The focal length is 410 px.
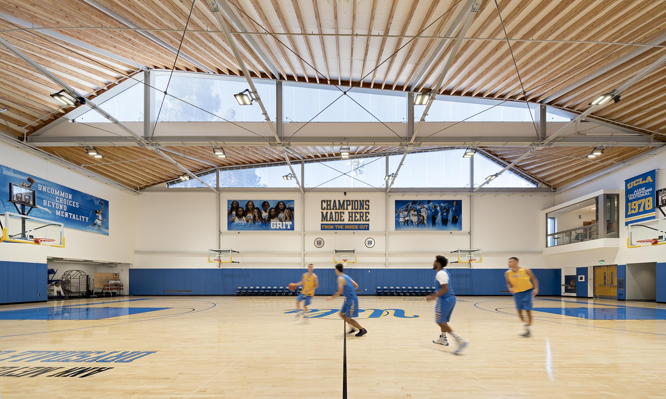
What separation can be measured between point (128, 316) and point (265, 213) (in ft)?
50.0

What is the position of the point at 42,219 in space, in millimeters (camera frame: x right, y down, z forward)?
(-13752, 970, 19516)

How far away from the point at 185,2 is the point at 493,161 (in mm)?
22455

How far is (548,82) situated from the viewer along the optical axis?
53.2 feet

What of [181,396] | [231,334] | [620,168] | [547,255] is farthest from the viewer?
[547,255]

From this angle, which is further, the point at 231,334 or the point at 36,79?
the point at 36,79

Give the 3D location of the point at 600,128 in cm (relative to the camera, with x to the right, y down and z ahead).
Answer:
(1234, -328, 1897)

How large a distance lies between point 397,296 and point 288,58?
17.3 metres

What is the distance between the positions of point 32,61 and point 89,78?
5.89 metres

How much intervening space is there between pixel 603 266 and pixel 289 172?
2034 centimetres

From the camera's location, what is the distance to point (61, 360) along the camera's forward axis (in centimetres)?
688

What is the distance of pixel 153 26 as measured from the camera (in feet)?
47.8

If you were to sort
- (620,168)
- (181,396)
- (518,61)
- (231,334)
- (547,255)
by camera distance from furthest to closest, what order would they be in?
(547,255), (620,168), (518,61), (231,334), (181,396)

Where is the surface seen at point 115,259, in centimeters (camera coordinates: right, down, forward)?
(-1419, 389, 2684)

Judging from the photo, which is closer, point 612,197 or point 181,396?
point 181,396

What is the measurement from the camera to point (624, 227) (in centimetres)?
2191

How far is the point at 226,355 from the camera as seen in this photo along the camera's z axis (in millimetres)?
7293

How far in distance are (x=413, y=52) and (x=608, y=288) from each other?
19.0m

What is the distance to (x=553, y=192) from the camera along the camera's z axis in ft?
94.4

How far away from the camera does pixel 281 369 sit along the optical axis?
6258mm

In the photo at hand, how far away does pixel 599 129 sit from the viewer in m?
19.0

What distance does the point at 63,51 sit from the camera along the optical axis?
15211 millimetres

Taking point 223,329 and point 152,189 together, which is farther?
point 152,189
